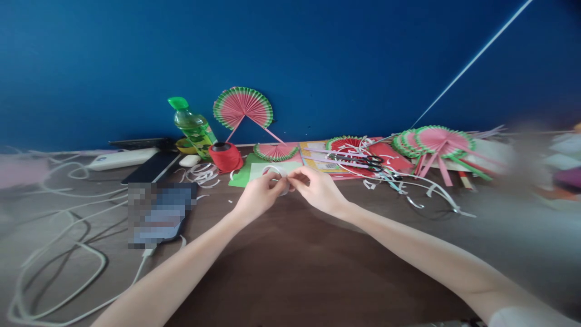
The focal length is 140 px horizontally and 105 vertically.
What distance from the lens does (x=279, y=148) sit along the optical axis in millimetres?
445

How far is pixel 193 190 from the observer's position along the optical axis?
0.336 meters

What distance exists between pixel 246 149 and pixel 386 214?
0.419 m

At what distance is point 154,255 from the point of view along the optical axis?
0.244 metres

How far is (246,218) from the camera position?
208mm

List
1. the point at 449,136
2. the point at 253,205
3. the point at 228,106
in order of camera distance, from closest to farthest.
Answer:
the point at 253,205 → the point at 228,106 → the point at 449,136

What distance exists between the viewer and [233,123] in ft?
1.292

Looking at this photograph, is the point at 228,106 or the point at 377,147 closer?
the point at 228,106

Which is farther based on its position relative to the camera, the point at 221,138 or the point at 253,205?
the point at 221,138

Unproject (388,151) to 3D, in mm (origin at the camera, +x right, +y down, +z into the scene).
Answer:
(308, -53, 431)

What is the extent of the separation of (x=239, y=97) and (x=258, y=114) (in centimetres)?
6.3

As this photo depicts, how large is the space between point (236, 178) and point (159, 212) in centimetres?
16.8

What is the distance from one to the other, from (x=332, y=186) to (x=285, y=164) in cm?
19.8

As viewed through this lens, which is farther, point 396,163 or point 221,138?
point 221,138

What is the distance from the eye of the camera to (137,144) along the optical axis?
412 mm

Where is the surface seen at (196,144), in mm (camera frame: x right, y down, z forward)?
(-223, -67, 362)

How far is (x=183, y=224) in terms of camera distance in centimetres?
27.3

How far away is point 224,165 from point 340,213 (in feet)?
0.962

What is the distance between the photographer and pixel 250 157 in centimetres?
43.5

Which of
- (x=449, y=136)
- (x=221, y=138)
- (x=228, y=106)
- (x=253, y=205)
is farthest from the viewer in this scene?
(x=221, y=138)

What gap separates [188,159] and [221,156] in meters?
0.137

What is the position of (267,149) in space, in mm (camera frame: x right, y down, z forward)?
(-55, -64, 447)

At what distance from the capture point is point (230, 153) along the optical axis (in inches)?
13.64
